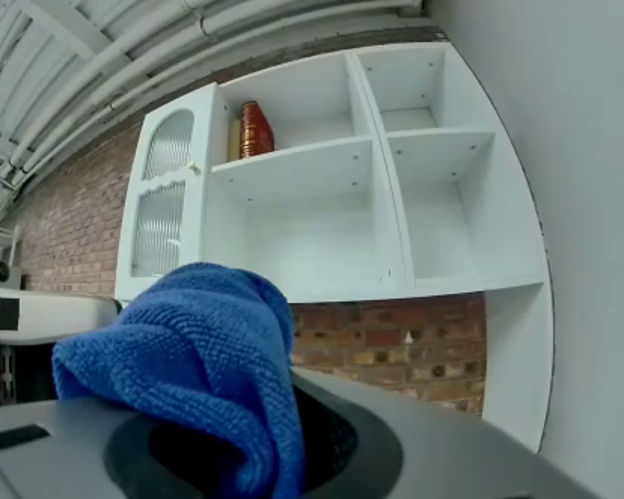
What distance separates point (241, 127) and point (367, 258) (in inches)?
21.07

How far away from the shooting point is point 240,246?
2.160 feet

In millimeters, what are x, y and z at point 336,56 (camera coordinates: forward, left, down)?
(543, -93, -541)

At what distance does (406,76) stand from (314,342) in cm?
86.6

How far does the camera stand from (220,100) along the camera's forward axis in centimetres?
59.3

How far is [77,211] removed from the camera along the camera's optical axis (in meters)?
1.044

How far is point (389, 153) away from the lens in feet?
1.472

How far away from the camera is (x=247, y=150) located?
59.7cm

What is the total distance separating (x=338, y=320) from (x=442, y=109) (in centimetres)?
73.4

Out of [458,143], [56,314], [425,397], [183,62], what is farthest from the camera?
[183,62]

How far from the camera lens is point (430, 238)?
2.093ft

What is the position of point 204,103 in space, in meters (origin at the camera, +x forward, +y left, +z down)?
(0.552, 0.298, -0.437)

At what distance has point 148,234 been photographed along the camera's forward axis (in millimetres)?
496

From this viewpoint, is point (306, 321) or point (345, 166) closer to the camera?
point (345, 166)

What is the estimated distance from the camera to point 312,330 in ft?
2.253

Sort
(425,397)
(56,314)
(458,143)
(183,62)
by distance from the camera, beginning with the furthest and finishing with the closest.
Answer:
(183,62), (425,397), (458,143), (56,314)

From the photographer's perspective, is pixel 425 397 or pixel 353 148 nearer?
pixel 353 148

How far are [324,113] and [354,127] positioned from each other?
0.134 m

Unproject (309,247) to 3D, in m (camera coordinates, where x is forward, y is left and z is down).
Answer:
(0.684, 0.006, -0.005)

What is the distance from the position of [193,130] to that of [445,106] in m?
0.750

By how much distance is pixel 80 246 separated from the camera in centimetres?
96.2

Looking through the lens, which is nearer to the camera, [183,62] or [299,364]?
[299,364]

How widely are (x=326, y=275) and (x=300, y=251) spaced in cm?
10.5
